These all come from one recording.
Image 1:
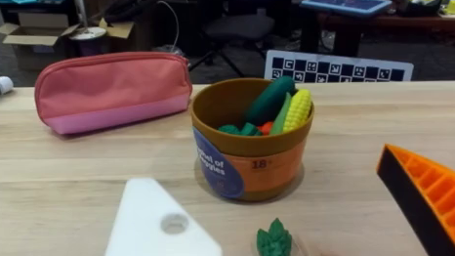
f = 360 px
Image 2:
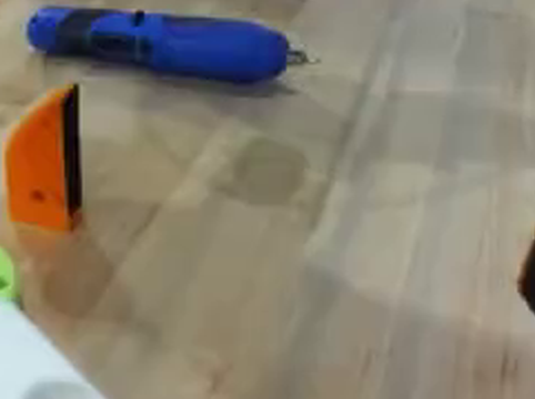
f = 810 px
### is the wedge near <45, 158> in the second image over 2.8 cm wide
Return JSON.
{"value": true}

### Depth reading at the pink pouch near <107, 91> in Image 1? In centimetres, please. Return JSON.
{"value_cm": 55.1}

